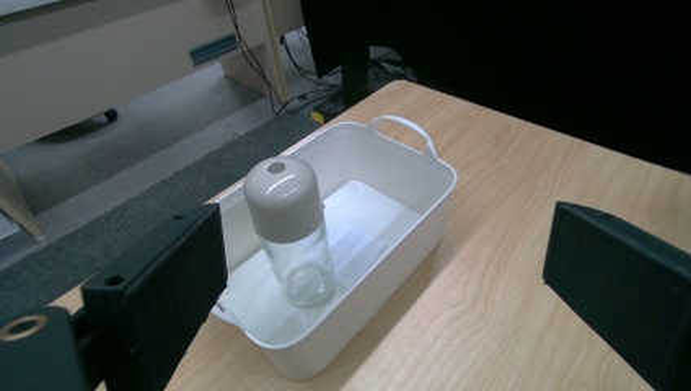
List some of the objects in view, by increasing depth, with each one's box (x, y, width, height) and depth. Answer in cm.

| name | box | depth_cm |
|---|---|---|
| clear bottle with gray lid | [243, 156, 93, 150] | 26.6 |
| white plastic basket | [213, 116, 243, 264] | 46.9 |
| black monitor | [301, 0, 390, 173] | 83.4 |
| white desk | [0, 0, 303, 235] | 114.4 |
| black cable | [225, 0, 60, 116] | 169.5 |
| black cable | [370, 59, 23, 27] | 192.4 |

